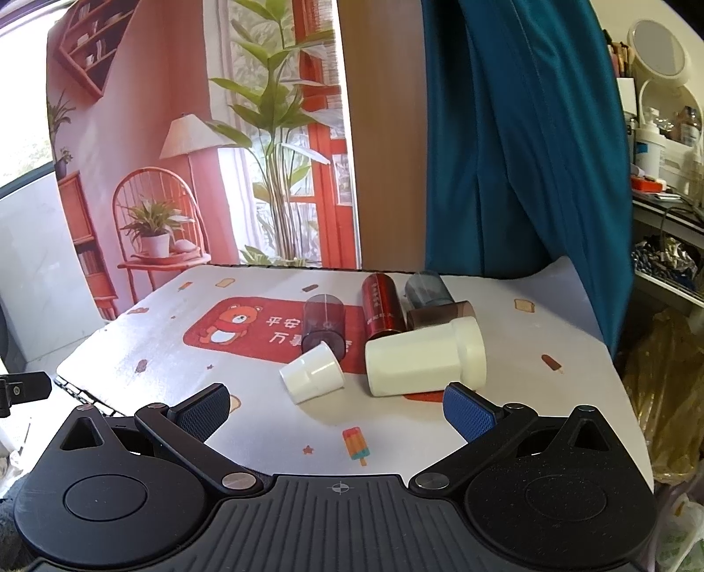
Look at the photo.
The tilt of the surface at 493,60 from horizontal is 80 degrees.
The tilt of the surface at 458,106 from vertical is 4 degrees.
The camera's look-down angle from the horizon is 27 degrees.
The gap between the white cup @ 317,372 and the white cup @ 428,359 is 0.030 metres.
